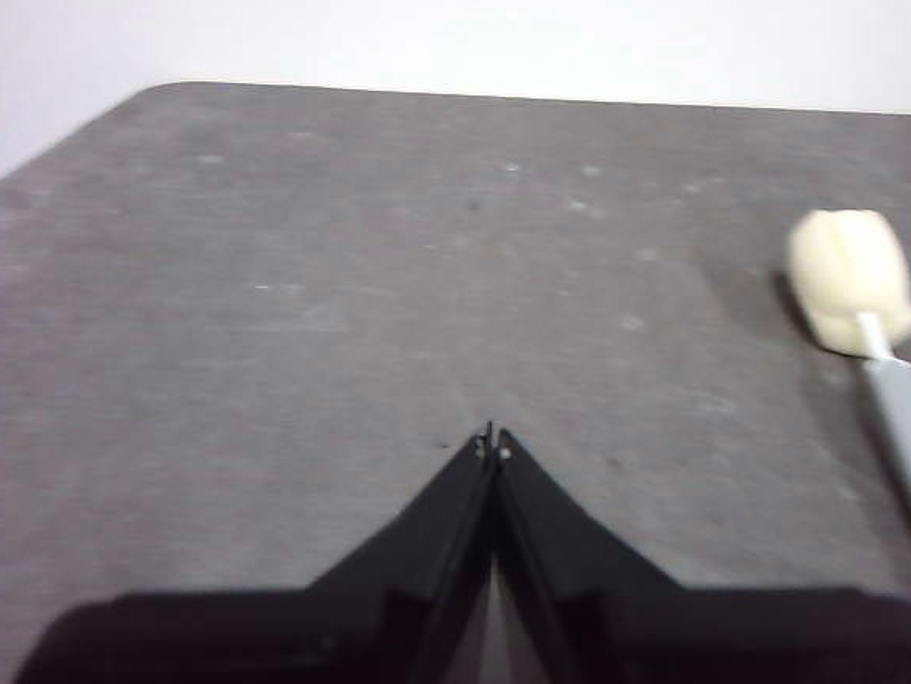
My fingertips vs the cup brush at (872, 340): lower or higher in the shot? Lower
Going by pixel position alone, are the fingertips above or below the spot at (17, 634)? Above
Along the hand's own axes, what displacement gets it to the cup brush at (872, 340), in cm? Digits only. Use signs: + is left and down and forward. -18.5, 6.4, 20.5
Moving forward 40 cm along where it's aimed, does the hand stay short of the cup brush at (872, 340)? No
